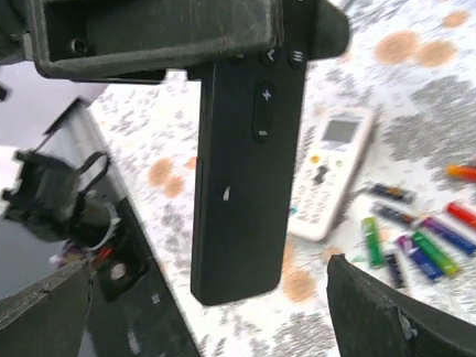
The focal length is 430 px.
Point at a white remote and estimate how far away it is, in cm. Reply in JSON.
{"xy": [334, 171], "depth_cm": 38.3}
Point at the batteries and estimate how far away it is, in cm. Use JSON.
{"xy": [437, 255], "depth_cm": 31.9}
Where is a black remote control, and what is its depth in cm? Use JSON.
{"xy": [251, 154], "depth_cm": 14.8}
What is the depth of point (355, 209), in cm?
38.1
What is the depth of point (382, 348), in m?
0.100
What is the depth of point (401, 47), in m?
0.420
